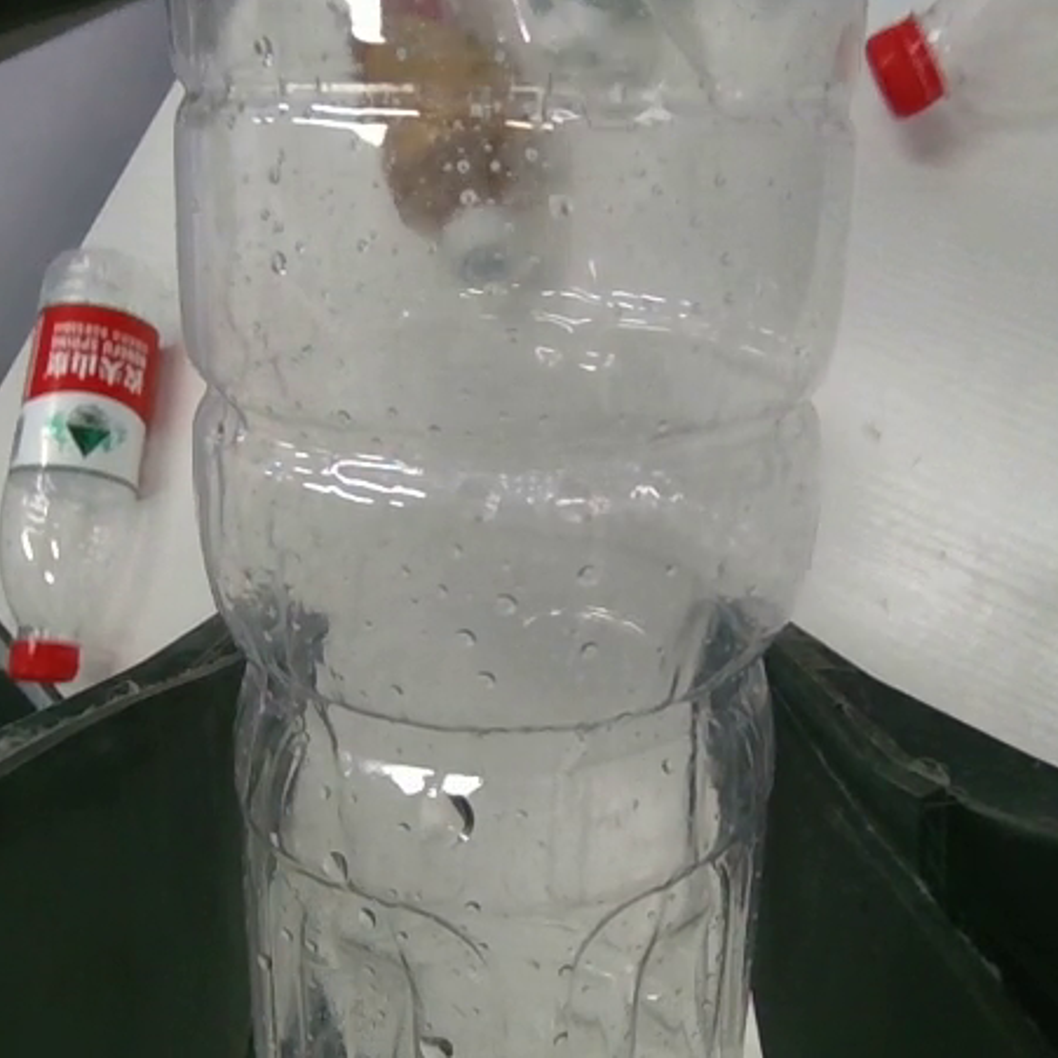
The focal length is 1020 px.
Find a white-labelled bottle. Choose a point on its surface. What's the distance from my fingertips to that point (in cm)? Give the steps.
Where the fingertips would meet: pixel (505, 615), depth ~ 14.9 cm
White-labelled bottle: pixel (92, 364), depth ~ 51.6 cm
Forward = object depth - fingertip depth = 51.6 - 14.9 = 36.7 cm
Right of the fingertips ~ -21.7 cm
Down from the fingertips ~ -8.3 cm
Distance = sqrt(forward**2 + right**2 + down**2) = sqrt(36.7**2 + (-21.7)**2 + (-8.3)**2) = 43.4 cm
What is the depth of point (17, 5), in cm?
19.1
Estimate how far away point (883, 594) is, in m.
0.344
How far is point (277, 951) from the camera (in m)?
0.114
